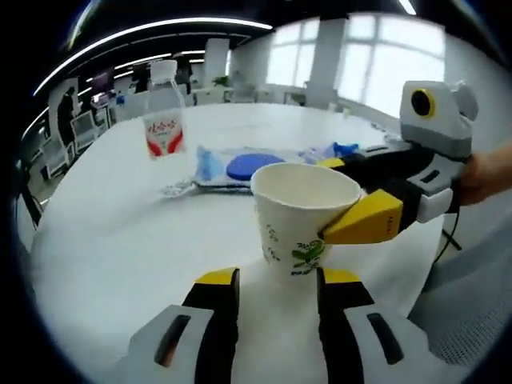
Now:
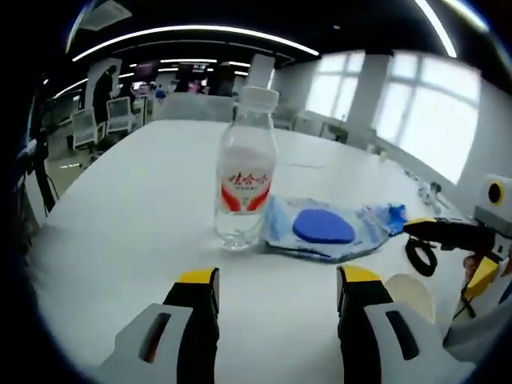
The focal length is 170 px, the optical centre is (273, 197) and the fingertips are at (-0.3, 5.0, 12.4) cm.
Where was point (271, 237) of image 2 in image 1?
[203, 179]
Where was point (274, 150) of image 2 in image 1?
[180, 102]
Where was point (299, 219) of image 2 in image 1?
[232, 163]
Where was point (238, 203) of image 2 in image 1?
[159, 148]
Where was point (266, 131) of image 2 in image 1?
[172, 89]
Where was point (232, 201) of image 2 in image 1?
[155, 148]
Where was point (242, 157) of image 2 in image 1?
[155, 112]
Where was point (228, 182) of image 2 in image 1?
[148, 133]
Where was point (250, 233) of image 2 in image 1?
[186, 180]
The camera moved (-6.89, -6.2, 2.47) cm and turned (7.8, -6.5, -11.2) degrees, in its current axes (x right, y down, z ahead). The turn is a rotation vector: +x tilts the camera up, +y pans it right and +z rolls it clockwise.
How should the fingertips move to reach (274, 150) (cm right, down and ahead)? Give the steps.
Match in image 1: (180, 102)
Lens distortion: too large to triangulate
Depth: about 15.2 cm
Right of the camera = (x - centre x) * depth / focal length = (274 - 273) * 15.2 / 170 = 0.1 cm
Down from the camera = (y - centre y) * depth / focal length = (150 - 197) * 15.2 / 170 = -4.2 cm
From the fingertips = (right, down, depth) - fingertips = (0.1, -4.2, 15.2) - (-0.3, 5.0, 12.4) = (0.4, -9.2, 2.8) cm
Between the fingers? no
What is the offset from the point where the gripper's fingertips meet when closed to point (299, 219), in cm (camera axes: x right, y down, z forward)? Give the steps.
Match in image 1: (232, 163)
Lens distortion: small
Without the rotation = (232, 163) rotated by (-7.8, 6.5, 11.2) degrees = (257, 182)
Disparity in x = 257 - 299 = -42 px
Pixels from centre = 257 - 273 = -16 px
Depth = (focal length * move right - pixels from centre * move ahead) / disparity = (170 * (-6.89) - (-16) * 2.47) / (-42) = (-1171.3 - (-39.52)) / (-42) = -1131.78 / (-42) = 26.9 cm
Right of the camera = (x - centre x) * depth / focal length = (299 - 273) * 26.9 / 170 = 4.1 cm
Down from the camera = (y - centre y) * depth / focal length = (219 - 197) * 26.9 / 170 = 3.5 cm
From the fingertips = (right, down, depth) - fingertips = (4.1, 3.5, 26.9) - (-0.3, 5.0, 12.4) = (4.4, -1.5, 14.5) cm
Between the fingers? no
